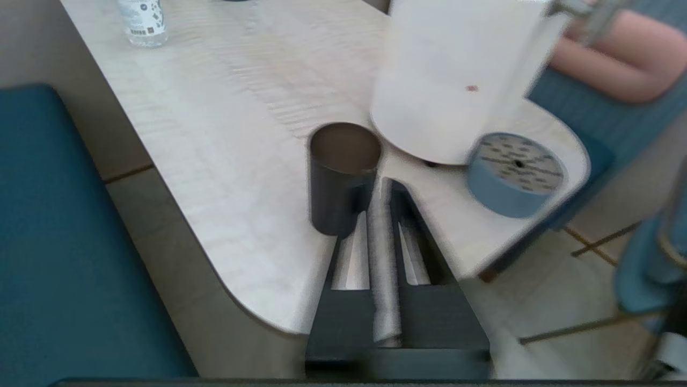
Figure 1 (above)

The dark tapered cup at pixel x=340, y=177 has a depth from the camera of 337 millimetres.
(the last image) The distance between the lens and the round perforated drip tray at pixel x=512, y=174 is 460 millimetres.
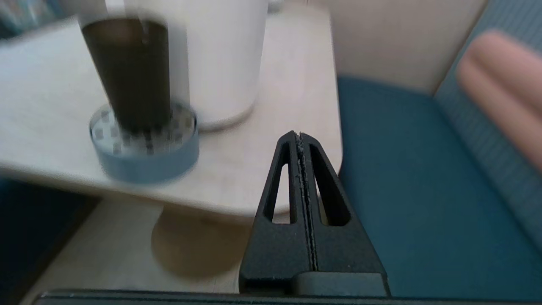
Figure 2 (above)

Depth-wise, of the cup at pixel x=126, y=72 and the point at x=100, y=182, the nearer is the cup at pixel x=126, y=72.
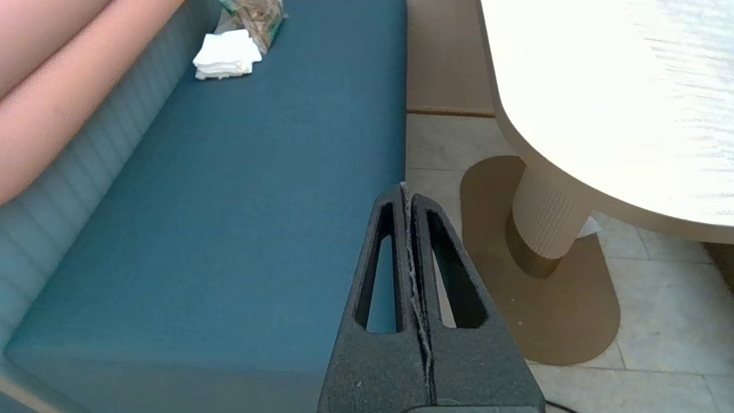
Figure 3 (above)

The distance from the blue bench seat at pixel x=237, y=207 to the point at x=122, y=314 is 235 millimetres.
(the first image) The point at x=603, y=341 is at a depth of 1214 millimetres.
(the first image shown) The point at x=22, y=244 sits 672 millimetres from the camera.
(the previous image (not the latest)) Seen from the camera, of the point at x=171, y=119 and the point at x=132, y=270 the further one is the point at x=132, y=270.
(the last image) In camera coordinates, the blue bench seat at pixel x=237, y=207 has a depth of 729 millimetres.
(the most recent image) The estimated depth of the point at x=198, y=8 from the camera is 1038 millimetres.
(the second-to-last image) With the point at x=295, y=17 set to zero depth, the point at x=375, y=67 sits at 307 millimetres.
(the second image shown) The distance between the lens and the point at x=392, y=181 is 830 millimetres.
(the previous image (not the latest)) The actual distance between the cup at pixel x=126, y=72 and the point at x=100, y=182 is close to 137 millimetres.
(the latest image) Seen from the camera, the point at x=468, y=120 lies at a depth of 1651 millimetres.
